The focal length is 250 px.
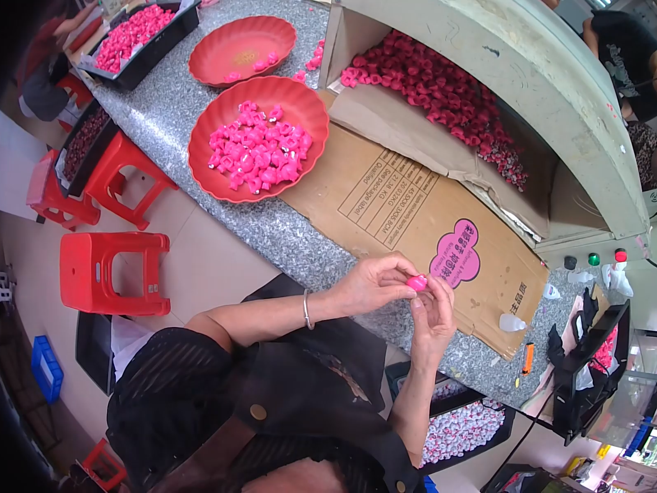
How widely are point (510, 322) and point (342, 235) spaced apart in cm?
35.7

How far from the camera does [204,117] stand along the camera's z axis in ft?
1.249

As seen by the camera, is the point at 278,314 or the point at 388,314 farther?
the point at 388,314

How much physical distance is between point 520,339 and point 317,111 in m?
0.619

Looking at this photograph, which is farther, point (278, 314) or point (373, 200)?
point (373, 200)

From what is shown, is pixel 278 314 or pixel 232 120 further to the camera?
pixel 232 120

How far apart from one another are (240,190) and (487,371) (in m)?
0.595

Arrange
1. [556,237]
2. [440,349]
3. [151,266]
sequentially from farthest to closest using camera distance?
[151,266], [556,237], [440,349]

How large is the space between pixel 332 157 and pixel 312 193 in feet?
0.247

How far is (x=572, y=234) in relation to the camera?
1.000ft

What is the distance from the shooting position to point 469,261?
416mm

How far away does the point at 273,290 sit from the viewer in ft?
1.920

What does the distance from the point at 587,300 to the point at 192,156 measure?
1.027 m

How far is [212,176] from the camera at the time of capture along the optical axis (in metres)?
0.394

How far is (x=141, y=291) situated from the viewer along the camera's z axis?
900mm

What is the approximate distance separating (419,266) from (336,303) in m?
0.171

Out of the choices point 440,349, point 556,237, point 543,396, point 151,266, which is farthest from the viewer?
point 151,266

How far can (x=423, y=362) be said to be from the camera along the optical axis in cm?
30.1

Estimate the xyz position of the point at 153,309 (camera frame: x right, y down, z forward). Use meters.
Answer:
(-0.852, 0.295, 0.971)

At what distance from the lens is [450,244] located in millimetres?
420

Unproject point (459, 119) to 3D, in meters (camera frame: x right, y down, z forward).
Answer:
(0.260, -0.263, 0.417)

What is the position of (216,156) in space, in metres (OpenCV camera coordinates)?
(-0.203, -0.157, 0.398)

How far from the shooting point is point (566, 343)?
1.376 ft
